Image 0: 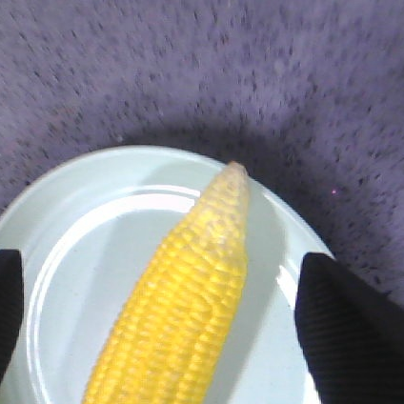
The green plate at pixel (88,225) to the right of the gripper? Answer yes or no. No
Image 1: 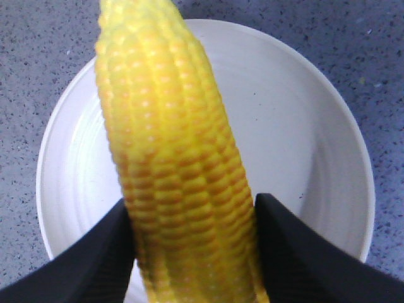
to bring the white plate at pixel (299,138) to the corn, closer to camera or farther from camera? closer
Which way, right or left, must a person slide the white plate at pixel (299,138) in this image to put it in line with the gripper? left
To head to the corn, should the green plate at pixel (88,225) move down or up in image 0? down
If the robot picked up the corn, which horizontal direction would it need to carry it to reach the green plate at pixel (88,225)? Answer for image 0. left
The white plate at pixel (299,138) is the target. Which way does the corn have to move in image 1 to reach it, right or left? right
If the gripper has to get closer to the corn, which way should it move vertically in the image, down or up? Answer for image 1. up
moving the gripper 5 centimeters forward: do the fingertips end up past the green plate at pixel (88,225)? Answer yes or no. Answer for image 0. No
